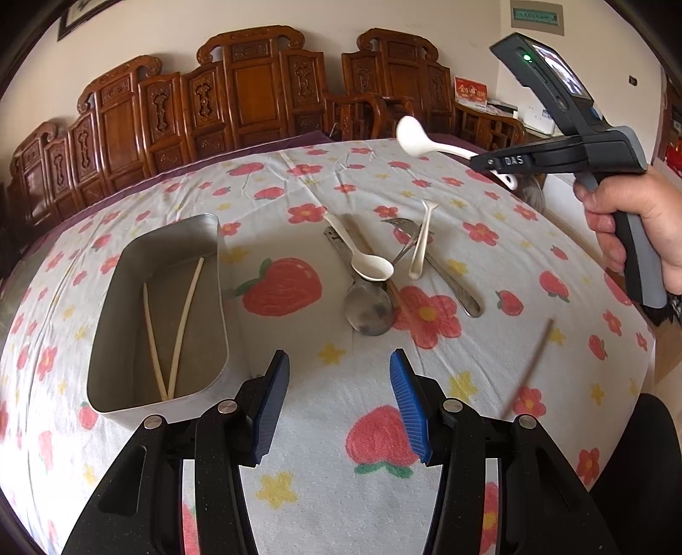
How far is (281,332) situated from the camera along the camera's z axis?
0.213 metres

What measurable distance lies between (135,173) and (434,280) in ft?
4.515

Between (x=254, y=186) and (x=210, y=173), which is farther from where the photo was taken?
(x=210, y=173)

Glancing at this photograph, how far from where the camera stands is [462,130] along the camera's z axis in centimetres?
123.4

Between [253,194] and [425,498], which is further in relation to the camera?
[253,194]

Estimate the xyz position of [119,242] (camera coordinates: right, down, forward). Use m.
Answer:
(-0.379, -0.082, 0.326)

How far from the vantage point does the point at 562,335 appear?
20.1 centimetres

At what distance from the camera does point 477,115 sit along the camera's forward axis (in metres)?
1.075

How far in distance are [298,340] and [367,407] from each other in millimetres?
77

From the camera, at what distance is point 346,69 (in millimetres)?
988

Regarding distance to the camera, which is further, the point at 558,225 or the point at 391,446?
the point at 558,225

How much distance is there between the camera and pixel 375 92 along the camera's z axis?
109.1cm

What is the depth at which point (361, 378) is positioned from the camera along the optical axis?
18.5 cm

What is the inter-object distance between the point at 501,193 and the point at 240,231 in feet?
1.602

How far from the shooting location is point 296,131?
1091 millimetres

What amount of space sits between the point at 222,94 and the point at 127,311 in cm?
119.3

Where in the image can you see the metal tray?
(212,272)

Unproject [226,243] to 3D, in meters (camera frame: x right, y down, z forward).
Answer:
(-0.143, -0.060, 0.304)
